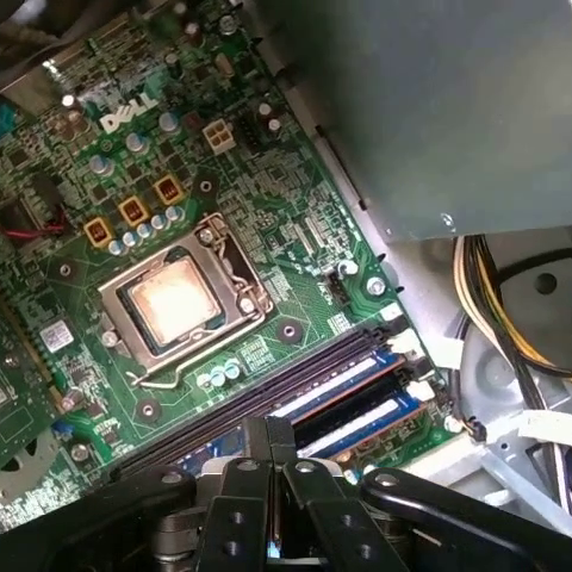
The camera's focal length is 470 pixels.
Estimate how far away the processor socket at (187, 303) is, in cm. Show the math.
Physical size: about 7.3 cm
Edge pixels: (116, 350), (250, 263)
Size in the image = sqrt((250 - 116)^2 + (350 - 263)^2) = 160 px
Depth = focal length * physical size / size in the image = 470 * 7.3 / 160 = 21.4 cm
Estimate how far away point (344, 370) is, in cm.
20.2
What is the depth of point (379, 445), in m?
0.211
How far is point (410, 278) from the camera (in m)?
0.219
